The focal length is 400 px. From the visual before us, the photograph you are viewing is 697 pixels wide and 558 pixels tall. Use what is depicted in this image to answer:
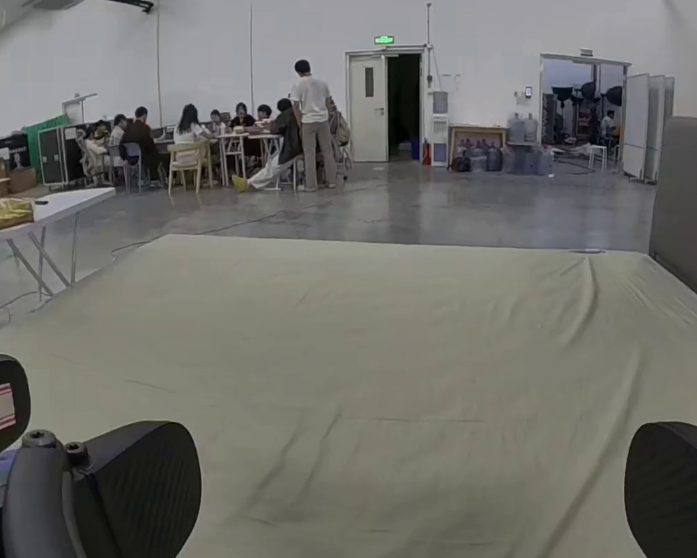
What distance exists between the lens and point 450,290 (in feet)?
3.389

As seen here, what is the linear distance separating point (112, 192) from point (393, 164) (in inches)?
222.87

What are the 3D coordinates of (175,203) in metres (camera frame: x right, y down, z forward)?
(-2.171, -0.883, 4.626)

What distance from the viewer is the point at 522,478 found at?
0.473 meters

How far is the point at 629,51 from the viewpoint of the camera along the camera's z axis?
15.398ft

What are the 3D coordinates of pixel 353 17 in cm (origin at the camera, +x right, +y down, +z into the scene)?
(-4.9, -440.8, 577.6)

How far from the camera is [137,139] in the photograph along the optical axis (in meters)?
5.074

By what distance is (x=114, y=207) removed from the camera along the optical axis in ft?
15.464

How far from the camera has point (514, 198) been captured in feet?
13.820

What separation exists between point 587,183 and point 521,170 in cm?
105.5

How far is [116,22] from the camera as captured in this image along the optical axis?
22.414ft

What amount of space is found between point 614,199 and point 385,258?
4303mm

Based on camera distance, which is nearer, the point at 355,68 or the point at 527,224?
the point at 527,224

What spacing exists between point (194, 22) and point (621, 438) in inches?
342.68

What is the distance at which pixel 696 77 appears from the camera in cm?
437.7

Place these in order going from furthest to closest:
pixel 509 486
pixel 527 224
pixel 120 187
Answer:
pixel 120 187
pixel 527 224
pixel 509 486

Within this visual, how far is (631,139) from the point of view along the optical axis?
16.453 ft

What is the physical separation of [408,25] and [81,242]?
5.716m

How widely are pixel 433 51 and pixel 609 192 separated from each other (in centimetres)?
363.3

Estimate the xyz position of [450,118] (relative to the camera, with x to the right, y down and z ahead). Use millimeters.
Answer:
(1662, -2664, 6068)

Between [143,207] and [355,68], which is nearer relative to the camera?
[143,207]

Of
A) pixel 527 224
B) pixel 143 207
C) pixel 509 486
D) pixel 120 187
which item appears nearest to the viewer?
pixel 509 486
